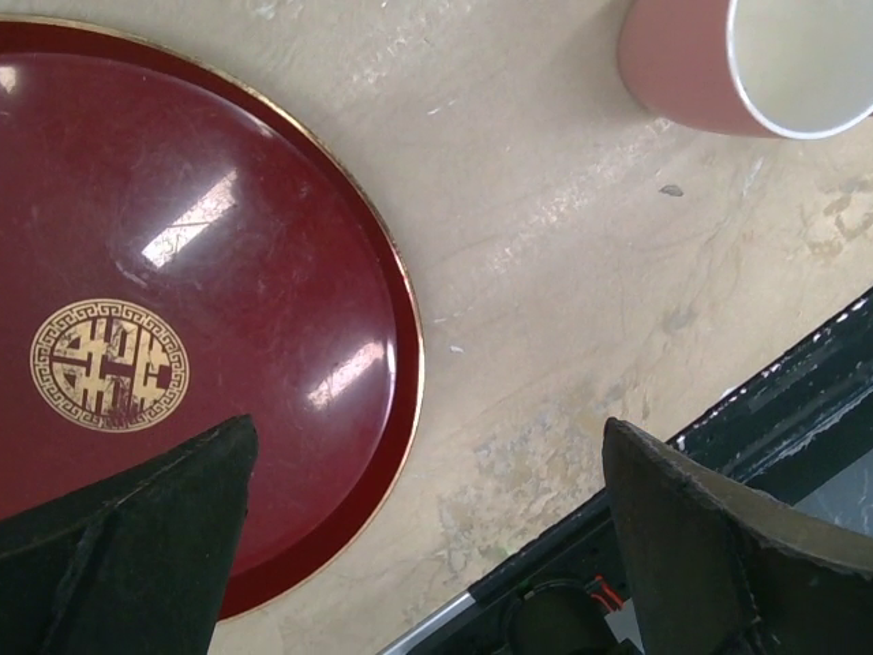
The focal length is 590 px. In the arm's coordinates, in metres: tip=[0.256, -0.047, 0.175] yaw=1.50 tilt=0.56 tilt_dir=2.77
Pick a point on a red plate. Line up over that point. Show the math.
Red plate: at (139, 276)
Spot straight below the gripper: (384, 286)
Offset right in the image: about -0.115 m
Offset up in the image: about 0.009 m
Image right, in the arm's axes = (cos(yaw), sin(yaw)) = (cos(1.50), sin(1.50)) = (0.071, 0.997)
Image up, in the arm's axes = (-sin(yaw), cos(yaw)) = (-0.997, 0.071)
Move = offset right * image right + offset up * image up = -0.115 * (0.071, 0.997) + 0.009 * (-0.997, 0.071) = (-0.017, -0.114) m
Target = tip + move = (0.256, -0.047) + (-0.017, -0.114) = (0.239, -0.161) m
Distance to move = sqrt((-0.017)^2 + (-0.114)^2) = 0.115 m
Lined up already (within 0.02 m)? 0.115 >= 0.02, so no
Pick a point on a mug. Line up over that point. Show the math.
Mug: at (782, 68)
Spot straight below the gripper: (384, 286)
Offset right in the image: about 0.178 m
Offset up in the image: about 0.104 m
Image right, in the arm's axes = (cos(yaw), sin(yaw)) = (cos(1.50), sin(1.50)) = (0.071, 0.997)
Image up, in the arm's axes = (-sin(yaw), cos(yaw)) = (-0.997, 0.071)
Move = offset right * image right + offset up * image up = 0.178 * (0.071, 0.997) + 0.104 * (-0.997, 0.071) = (-0.091, 0.185) m
Target = tip + move = (0.256, -0.047) + (-0.091, 0.185) = (0.165, 0.138) m
Distance to move = sqrt((-0.091)^2 + 0.185^2) = 0.206 m
Lined up already (within 0.02 m)? 0.206 >= 0.02, so no
